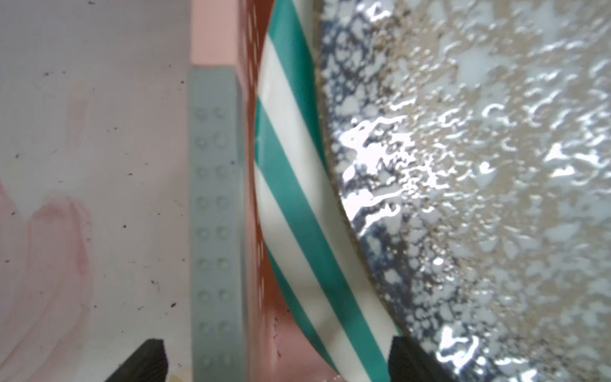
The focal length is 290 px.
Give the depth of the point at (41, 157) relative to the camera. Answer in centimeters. 13.3
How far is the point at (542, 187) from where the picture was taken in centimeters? 11.2
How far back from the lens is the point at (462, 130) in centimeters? 10.3
